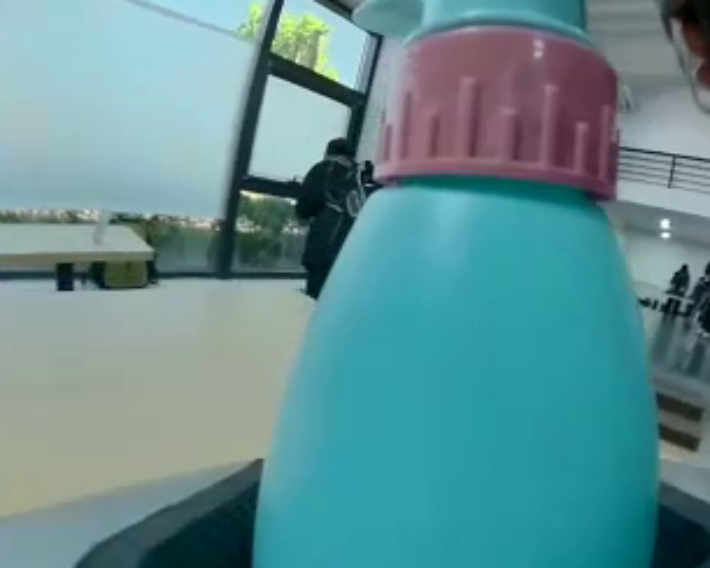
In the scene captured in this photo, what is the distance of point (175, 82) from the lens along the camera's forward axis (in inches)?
79.39

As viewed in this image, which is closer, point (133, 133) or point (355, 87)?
point (133, 133)

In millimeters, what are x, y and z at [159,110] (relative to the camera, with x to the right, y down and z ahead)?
(-1251, -1063, 2015)

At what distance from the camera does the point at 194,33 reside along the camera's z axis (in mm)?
1969

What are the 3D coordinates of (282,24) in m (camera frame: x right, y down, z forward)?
(-0.596, -1.882, 2.275)

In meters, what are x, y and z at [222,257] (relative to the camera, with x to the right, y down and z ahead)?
(-0.956, -0.191, 2.528)

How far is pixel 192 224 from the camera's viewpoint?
7.765 ft

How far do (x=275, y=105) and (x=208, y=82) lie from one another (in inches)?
19.87

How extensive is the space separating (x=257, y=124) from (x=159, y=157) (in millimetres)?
700

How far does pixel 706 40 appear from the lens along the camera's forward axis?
0.100 m

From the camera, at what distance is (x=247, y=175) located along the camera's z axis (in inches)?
97.34

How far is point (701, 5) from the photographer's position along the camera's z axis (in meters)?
0.090

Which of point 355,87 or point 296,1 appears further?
point 355,87

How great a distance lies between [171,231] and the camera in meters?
2.293

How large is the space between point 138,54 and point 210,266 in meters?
1.456

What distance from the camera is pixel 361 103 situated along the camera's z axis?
2849 millimetres

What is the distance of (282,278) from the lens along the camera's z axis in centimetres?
285.6

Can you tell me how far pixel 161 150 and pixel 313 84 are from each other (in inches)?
47.40

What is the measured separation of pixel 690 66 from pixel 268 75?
8.957ft

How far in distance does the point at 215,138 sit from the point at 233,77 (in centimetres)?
43.6
